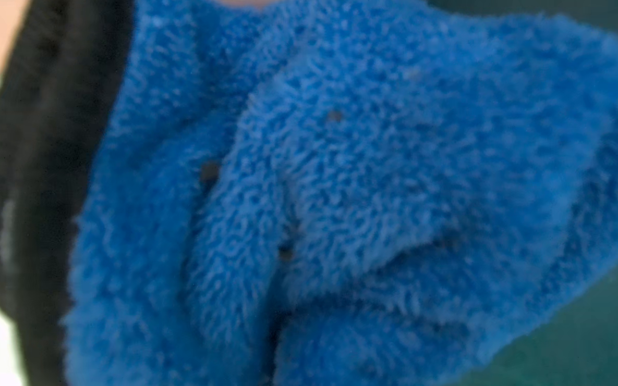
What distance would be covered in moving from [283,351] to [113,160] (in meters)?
0.043

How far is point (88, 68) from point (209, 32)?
2.2 cm

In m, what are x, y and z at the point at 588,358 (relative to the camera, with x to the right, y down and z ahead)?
(0.098, 0.054, 0.127)

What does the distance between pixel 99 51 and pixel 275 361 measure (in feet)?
0.193

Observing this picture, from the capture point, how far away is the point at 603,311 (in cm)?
12.0

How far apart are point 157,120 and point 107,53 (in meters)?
0.012

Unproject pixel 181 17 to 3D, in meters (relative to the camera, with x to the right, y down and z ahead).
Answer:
(-0.023, -0.029, 0.061)

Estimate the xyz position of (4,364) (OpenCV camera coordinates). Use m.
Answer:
(-0.107, 0.056, 0.125)

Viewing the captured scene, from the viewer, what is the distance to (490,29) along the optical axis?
0.061 m

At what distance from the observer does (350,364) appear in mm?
60

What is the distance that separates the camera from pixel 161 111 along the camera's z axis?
61mm

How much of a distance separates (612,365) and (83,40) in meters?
0.180

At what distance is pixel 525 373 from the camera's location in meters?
0.130

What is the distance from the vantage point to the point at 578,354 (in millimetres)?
127

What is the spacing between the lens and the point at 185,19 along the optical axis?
0.201 feet

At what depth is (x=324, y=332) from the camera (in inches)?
2.48

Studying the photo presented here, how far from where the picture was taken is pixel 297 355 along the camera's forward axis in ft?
0.205
